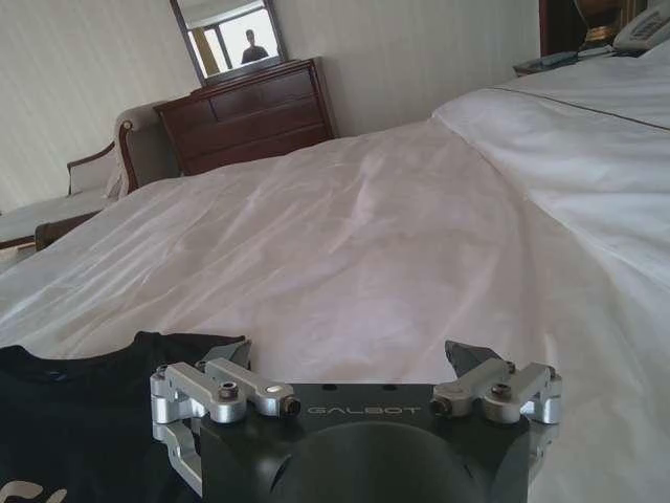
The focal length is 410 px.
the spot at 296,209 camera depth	33 in
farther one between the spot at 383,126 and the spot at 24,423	The spot at 383,126
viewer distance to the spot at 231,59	120 in
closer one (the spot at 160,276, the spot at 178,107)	The spot at 160,276
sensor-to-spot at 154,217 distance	42 in
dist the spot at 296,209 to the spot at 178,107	94 in
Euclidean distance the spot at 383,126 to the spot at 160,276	110 in
